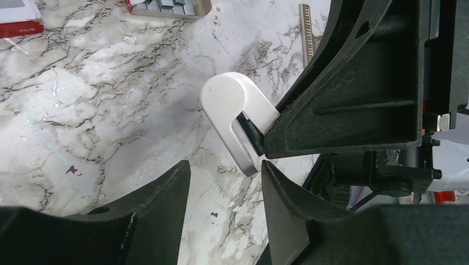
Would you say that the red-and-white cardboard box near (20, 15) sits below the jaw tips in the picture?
no

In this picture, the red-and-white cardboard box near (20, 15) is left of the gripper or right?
left

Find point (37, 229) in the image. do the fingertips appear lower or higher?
higher

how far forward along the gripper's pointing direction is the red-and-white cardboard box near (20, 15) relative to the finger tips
2.6 inches

